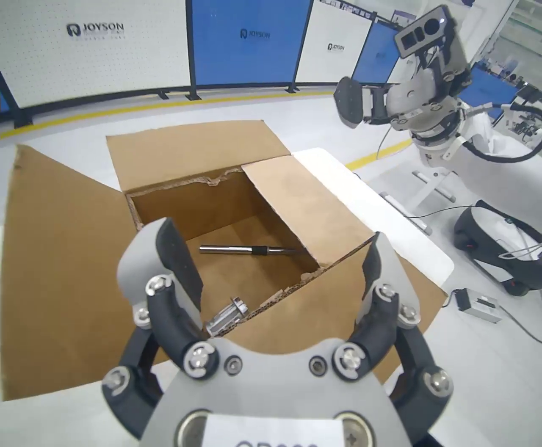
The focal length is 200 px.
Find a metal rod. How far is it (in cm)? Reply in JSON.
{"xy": [241, 249], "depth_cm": 43.0}
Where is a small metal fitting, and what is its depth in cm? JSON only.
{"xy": [228, 315], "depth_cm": 32.0}
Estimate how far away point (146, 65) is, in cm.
173.6
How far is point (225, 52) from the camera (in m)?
2.06
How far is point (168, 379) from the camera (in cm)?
27.9
